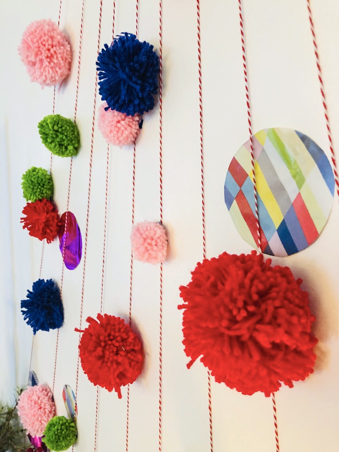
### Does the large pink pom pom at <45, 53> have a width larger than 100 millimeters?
no

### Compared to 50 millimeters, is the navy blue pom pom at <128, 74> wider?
yes

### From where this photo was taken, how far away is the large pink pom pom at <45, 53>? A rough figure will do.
The camera is separated from the large pink pom pom at <45, 53> by 561 millimeters.

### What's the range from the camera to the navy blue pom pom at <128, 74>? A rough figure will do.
The z-distance from the camera to the navy blue pom pom at <128, 74> is 442 millimeters.

